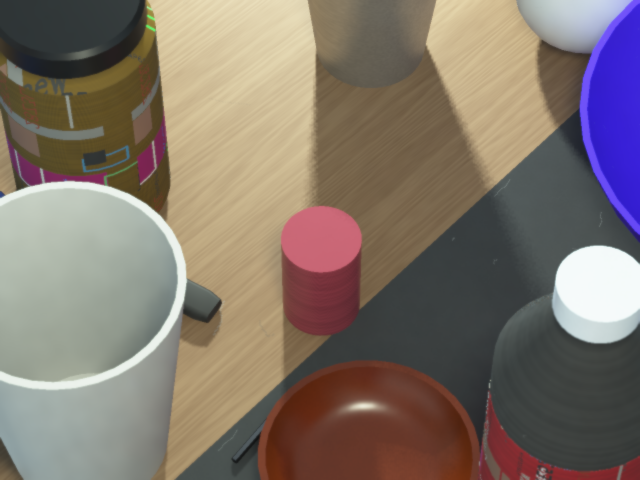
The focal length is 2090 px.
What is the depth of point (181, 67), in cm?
96.2
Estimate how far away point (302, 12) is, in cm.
98.1
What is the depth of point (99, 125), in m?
0.83
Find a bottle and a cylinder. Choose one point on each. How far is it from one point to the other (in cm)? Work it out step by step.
Bottle: at (569, 378), depth: about 70.0 cm
Cylinder: at (321, 270), depth: about 83.8 cm
Offset across the image: about 9.0 cm
Depth offset = 83.8 - 70.0 = 13.8 cm
Distance = sqrt(offset across the image^2 + depth offset^2) = sqrt(9.0^2 + 13.8^2) = 16.5 cm
